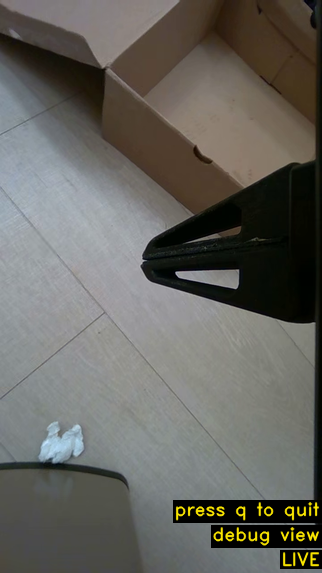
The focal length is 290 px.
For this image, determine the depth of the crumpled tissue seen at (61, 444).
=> 0.396 meters
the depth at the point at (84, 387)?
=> 0.426 meters
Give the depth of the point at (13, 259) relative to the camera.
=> 0.424 meters
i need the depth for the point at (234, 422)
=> 0.478 meters
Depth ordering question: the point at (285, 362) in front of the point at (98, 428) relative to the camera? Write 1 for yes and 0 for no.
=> 0
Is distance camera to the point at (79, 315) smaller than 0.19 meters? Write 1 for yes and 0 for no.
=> 0
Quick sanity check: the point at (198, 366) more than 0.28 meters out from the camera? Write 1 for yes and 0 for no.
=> 1
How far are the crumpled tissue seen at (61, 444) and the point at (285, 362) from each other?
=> 0.386 meters
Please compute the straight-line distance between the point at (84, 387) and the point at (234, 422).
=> 0.250 meters
